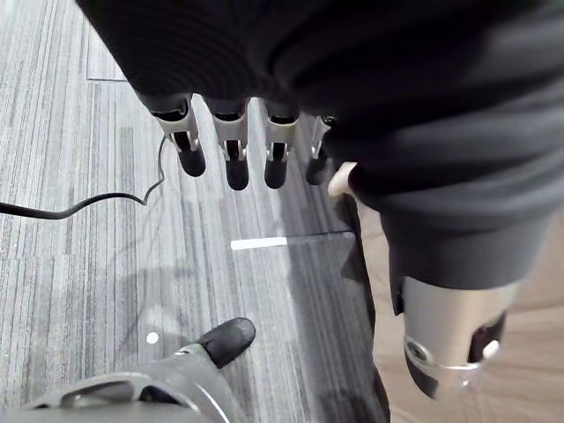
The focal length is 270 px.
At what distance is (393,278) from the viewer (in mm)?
86

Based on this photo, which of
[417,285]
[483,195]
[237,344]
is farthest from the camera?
[237,344]

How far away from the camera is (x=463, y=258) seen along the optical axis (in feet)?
0.208

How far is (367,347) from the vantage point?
0.604m

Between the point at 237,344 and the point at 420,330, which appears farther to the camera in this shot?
the point at 237,344

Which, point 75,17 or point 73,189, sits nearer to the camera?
point 73,189

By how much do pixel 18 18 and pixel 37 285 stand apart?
0.850m

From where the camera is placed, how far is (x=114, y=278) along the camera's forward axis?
1.902 ft

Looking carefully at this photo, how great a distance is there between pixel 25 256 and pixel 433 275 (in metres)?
0.789

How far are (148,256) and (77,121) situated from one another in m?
0.419

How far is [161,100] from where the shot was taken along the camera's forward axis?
0.332 ft

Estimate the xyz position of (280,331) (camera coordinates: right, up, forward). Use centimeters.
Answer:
(-1.9, -24.8, 59.2)

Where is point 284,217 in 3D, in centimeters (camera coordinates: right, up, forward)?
(-1.3, 0.7, 68.8)

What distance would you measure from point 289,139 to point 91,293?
61.4 cm

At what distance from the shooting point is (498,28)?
0.039 m

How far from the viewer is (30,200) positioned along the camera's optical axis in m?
0.607

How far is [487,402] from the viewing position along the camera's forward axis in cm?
28.9

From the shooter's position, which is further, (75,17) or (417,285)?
(75,17)

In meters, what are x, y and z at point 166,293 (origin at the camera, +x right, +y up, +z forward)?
(-0.270, -0.162, 0.585)

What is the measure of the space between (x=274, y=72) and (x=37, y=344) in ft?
2.395

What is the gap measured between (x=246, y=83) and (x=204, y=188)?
0.634 m

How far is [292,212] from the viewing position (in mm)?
694

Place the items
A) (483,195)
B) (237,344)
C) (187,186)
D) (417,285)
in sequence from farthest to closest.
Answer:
(187,186) → (237,344) → (417,285) → (483,195)
